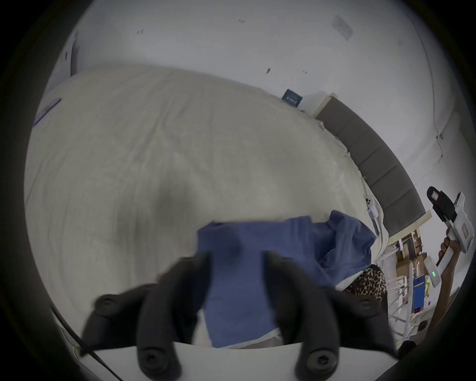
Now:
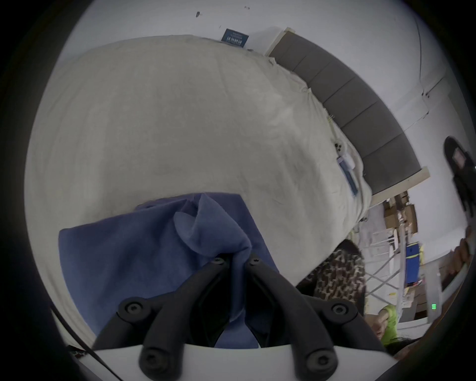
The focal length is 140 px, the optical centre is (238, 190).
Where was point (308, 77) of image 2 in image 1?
[348, 143]
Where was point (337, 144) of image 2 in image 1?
[367, 199]
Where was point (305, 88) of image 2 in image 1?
[346, 153]
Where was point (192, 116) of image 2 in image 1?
[308, 175]
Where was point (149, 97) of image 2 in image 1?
[283, 153]
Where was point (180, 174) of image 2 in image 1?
[313, 209]
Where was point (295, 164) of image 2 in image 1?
[348, 212]
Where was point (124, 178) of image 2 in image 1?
[291, 205]
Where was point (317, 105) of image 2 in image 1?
[354, 168]
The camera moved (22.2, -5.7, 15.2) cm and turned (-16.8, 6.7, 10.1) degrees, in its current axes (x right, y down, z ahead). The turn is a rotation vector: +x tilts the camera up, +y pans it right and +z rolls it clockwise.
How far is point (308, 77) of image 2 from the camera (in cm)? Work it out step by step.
In image 1: (348, 143)
Lens distortion: too large to triangulate
Estimated depth ≈ 53.0 cm
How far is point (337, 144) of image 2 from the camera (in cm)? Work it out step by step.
In image 1: (367, 199)
Lens distortion: too large to triangulate
Estimated depth ≈ 42.6 cm
